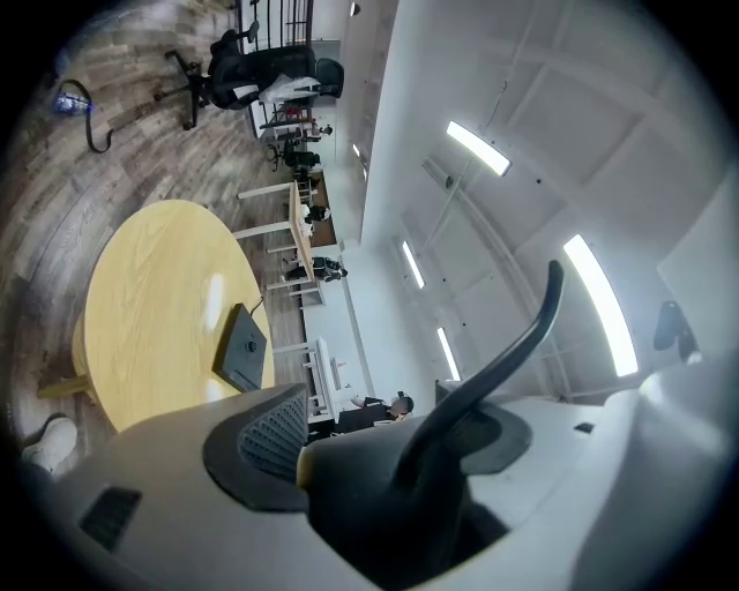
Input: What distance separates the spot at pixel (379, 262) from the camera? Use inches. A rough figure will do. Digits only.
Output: 222
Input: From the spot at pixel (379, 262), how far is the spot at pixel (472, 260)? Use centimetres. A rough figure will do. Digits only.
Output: 308
